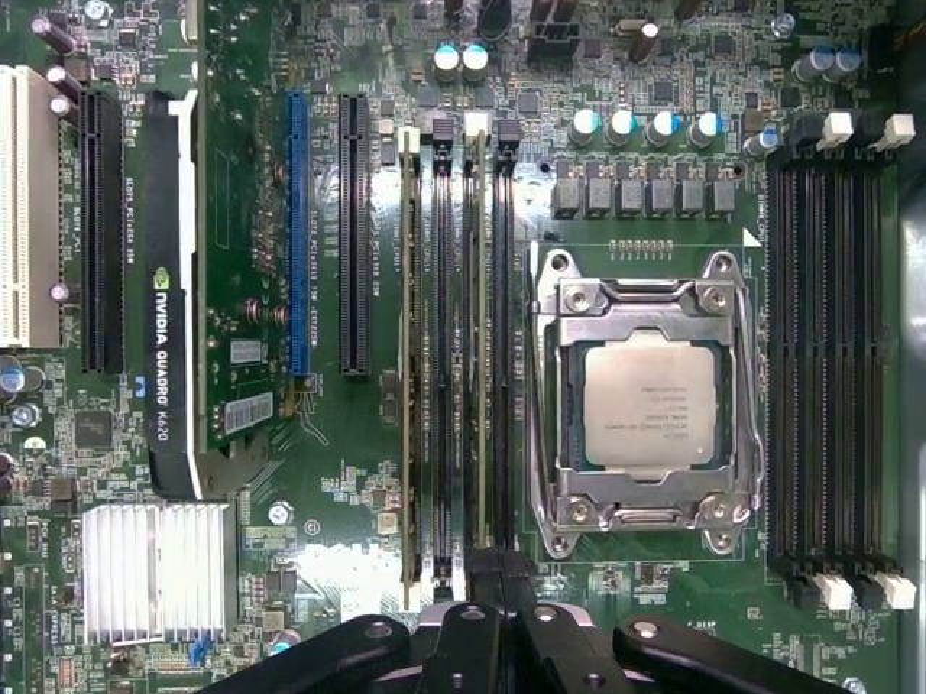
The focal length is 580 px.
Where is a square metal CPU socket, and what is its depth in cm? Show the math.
Position in the image: (644, 405)
Edge pixels: (643, 279), (643, 529)
Apparent size = 529 - 279 = 250 px
True size: about 8.3 cm
Distance = focal length * true size / apparent size = 580 * 8.3 / 250 = 19.3 cm
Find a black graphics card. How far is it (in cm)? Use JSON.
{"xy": [172, 363], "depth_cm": 12.0}
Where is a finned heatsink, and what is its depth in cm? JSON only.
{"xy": [158, 571], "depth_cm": 17.9}
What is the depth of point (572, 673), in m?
0.090
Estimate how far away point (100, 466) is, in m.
0.187
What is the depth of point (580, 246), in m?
0.192
